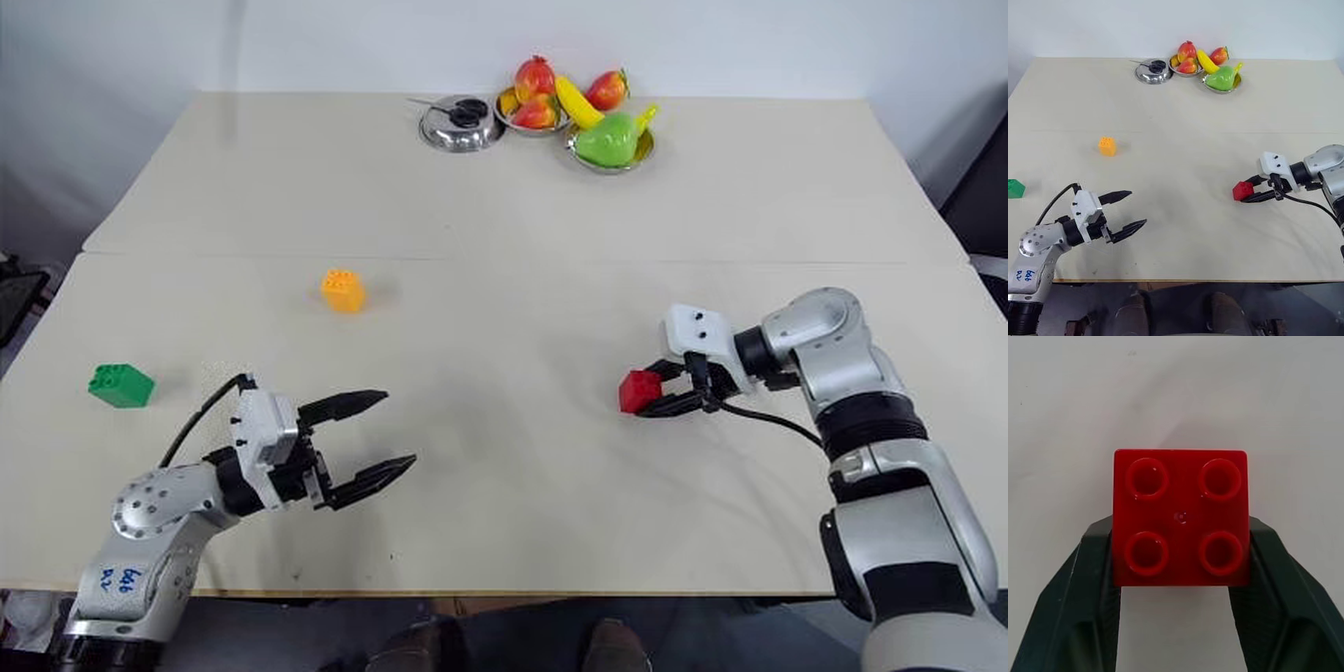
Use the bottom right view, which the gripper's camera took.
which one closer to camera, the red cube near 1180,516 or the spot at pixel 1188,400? red cube near 1180,516
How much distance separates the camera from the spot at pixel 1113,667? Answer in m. 0.071
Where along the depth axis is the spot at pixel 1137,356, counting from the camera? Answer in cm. 13.0
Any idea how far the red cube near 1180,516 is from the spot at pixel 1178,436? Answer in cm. 5.7
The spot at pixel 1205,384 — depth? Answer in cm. 12.8
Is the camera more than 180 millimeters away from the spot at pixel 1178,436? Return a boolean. false
